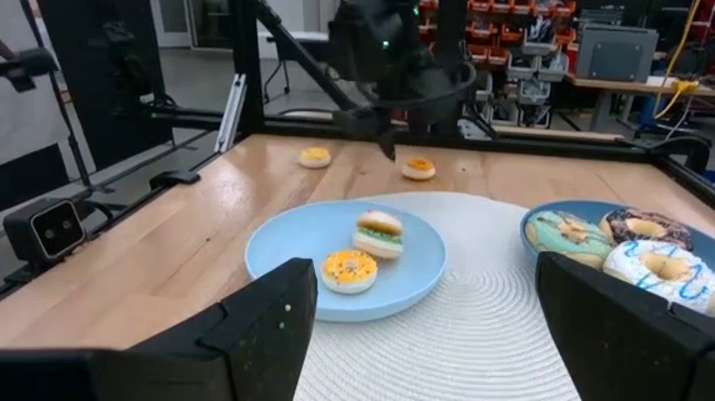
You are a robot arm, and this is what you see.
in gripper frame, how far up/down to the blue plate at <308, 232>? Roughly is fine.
It's 126 mm down.

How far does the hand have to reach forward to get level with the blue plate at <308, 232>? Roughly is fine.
About 287 mm.

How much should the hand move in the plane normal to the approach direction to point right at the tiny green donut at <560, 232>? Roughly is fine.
It's 148 mm right and 105 mm down.

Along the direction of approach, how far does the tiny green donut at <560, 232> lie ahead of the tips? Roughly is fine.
243 mm ahead.

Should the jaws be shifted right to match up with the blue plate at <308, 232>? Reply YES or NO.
NO

